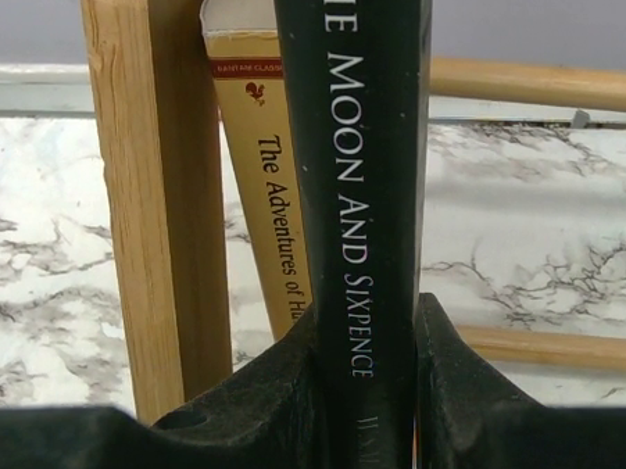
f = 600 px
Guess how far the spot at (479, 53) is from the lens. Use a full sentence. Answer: The estimated depth of the spot at (479, 53) from the camera is 35.5 cm.
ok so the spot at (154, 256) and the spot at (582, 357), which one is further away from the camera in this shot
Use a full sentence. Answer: When the spot at (154, 256) and the spot at (582, 357) are compared by camera distance, the farther is the spot at (582, 357).
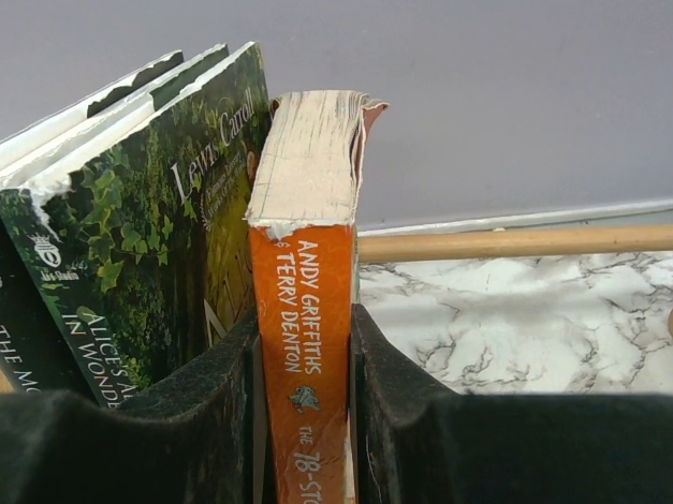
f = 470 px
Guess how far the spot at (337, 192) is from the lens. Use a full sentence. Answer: The estimated depth of the spot at (337, 192) from the camera is 11.3 cm.
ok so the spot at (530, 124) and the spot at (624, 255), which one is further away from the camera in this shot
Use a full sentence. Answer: When the spot at (530, 124) and the spot at (624, 255) are compared by camera distance, the farther is the spot at (624, 255).
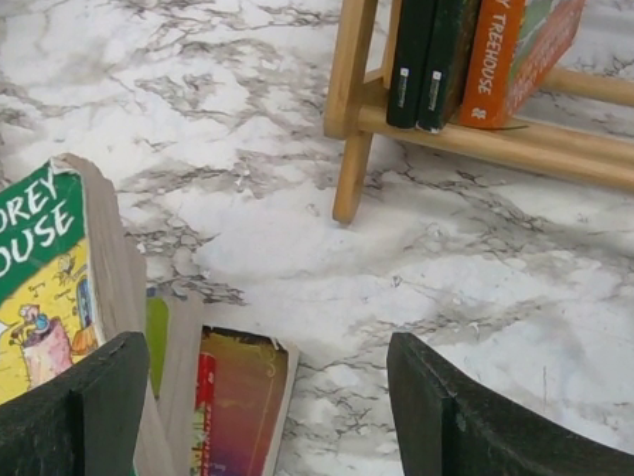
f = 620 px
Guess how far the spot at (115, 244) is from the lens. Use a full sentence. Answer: The estimated depth of the spot at (115, 244) from the camera is 29.2 cm.
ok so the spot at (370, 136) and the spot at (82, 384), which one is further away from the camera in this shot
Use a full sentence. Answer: When the spot at (370, 136) and the spot at (82, 384) are compared by camera distance, the farther is the spot at (370, 136).
